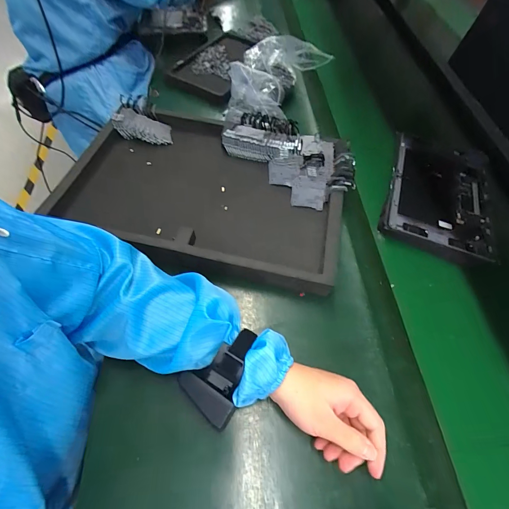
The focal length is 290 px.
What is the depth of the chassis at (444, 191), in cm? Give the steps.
Opposite edges: (377, 227), (497, 256)
True span ≈ 21.7 cm
Span in the image = √((497 − 377)² + (256 − 227)²) = 123 px
Distance = focal length × true span / span in the image = 290 × 21.7 / 123 = 51.2 cm
